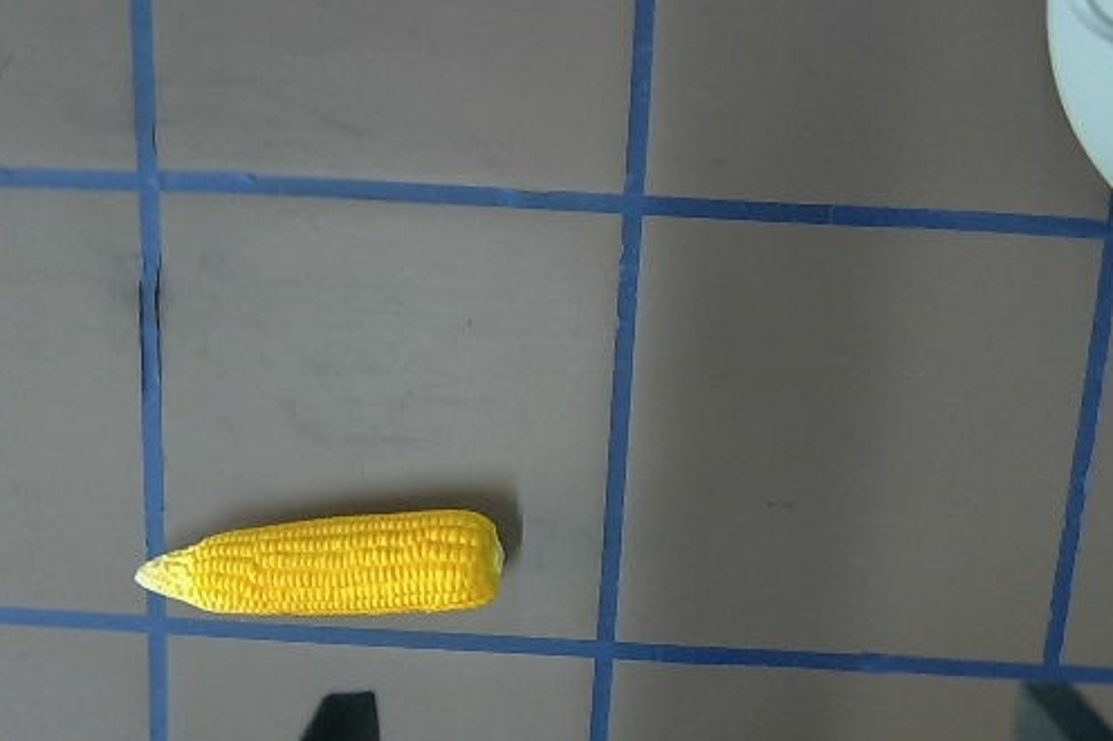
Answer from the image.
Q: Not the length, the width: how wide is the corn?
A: Around 4.5 centimeters
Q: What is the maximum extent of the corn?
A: Around 18.7 centimeters
